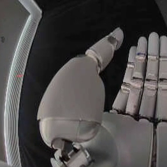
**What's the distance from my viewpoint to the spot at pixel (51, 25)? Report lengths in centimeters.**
About 131.2 centimeters.

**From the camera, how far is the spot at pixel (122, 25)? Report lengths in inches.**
About 27.3 inches.

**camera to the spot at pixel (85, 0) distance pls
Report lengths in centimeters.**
About 105.9 centimeters.

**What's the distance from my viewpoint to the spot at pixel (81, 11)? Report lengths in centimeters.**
About 103.8 centimeters.

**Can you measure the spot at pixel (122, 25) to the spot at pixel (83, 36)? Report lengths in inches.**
About 16.6 inches.

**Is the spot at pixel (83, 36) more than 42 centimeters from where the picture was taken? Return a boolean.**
True

